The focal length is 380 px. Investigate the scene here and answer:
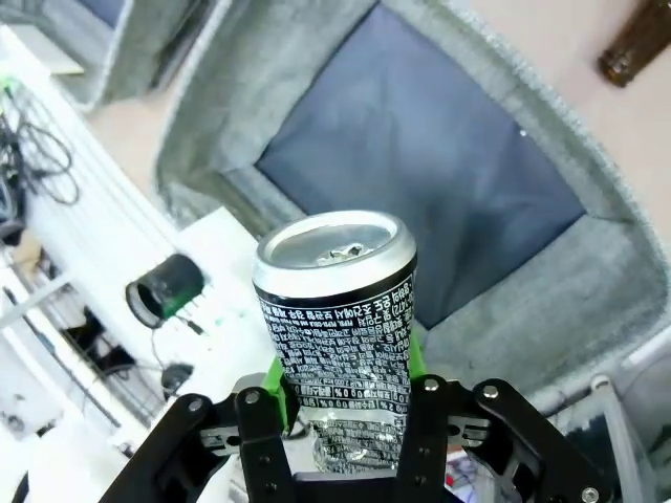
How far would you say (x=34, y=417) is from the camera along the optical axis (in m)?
0.765

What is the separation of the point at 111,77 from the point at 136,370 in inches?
28.38

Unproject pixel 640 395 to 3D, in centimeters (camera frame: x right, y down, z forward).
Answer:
(126.1, 56.2, 115.0)

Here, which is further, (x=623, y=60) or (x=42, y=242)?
(x=42, y=242)

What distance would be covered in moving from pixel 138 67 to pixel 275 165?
140 millimetres

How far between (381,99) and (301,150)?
0.074 metres

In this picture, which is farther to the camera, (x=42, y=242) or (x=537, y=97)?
(x=42, y=242)

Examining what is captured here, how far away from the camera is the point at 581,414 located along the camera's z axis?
1.137 metres

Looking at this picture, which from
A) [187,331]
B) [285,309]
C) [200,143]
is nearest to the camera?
[285,309]

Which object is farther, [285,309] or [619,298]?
[619,298]

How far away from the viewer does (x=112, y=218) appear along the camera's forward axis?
59.5 centimetres

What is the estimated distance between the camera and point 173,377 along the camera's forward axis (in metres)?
0.692

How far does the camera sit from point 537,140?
0.727 feet

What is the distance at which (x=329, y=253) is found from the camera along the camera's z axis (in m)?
0.119

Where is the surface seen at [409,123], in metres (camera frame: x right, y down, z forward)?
(0.052, -0.096, 0.254)

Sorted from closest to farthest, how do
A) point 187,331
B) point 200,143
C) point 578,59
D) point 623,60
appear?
point 623,60
point 578,59
point 200,143
point 187,331

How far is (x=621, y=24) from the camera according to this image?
172mm

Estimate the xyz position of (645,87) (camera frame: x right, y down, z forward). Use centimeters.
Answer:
(21.7, -12.1, 18.4)

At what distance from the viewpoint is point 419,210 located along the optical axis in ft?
0.913

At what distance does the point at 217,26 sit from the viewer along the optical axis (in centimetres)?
17.0

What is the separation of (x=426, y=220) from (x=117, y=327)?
2.341 feet

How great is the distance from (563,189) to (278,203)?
0.716 ft

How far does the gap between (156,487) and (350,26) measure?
269 millimetres
